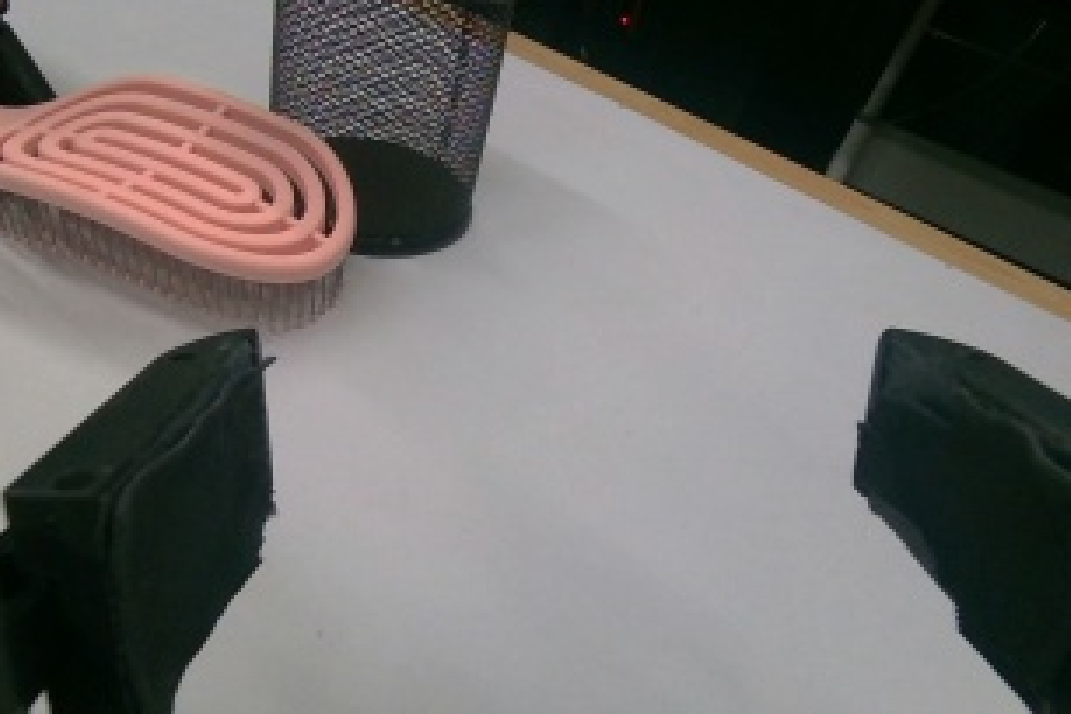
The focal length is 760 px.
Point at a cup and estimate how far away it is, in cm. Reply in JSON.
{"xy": [397, 64], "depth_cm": 23.5}
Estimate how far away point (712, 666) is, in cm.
17.9
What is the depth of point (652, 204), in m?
0.363
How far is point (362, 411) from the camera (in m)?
0.217
